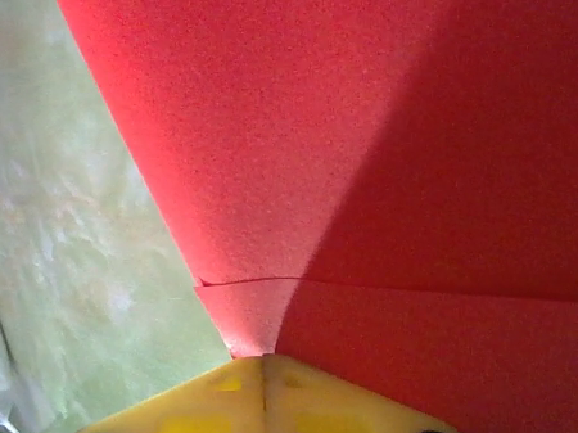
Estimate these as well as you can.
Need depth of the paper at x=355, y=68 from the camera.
~5.9 centimetres.
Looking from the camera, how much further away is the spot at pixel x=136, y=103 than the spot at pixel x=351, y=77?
~2.9 centimetres.
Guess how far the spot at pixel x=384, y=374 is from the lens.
~7.6 centimetres.
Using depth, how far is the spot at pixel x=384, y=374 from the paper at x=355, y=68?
~4.4 centimetres.
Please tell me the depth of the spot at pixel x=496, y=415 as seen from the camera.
~6.6 centimetres.
